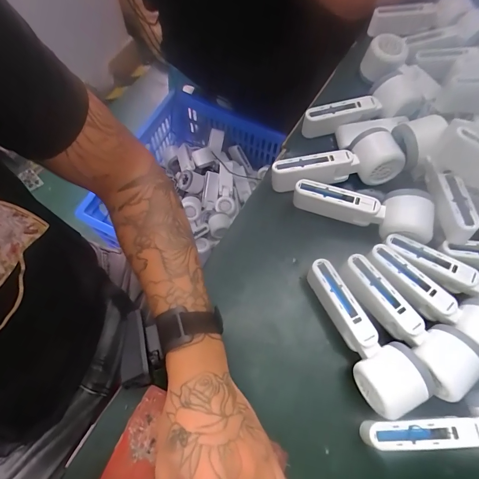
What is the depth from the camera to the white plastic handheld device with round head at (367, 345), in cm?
34.9
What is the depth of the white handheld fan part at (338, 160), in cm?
41.7
